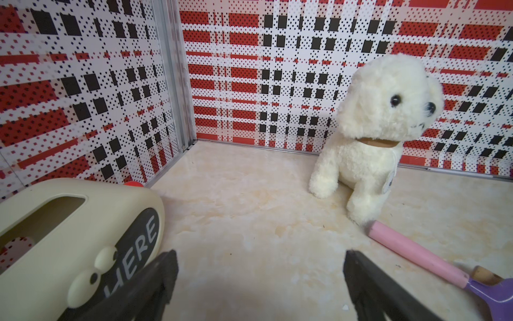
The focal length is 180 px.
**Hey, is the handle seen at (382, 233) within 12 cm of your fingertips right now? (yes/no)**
no

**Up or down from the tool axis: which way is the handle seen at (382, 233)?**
down

